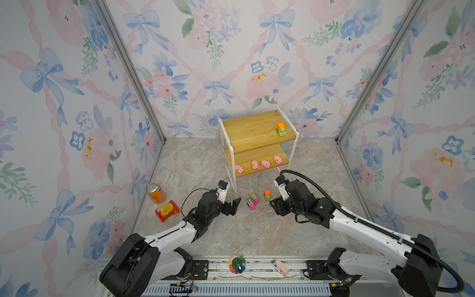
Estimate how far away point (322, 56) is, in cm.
86.4
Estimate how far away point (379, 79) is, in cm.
90.1
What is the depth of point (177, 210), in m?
0.900
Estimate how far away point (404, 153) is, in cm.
76.5
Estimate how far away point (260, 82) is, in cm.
96.1
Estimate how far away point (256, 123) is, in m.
0.830
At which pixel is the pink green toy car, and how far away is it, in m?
(254, 198), 0.927 m
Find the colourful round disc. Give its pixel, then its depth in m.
(237, 265), 0.760 m
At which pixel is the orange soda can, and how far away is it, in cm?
(154, 190), 86.2 cm
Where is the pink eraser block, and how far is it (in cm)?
(278, 264), 74.1 cm
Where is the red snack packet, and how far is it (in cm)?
(170, 208), 90.2 cm
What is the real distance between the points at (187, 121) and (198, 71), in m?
0.337
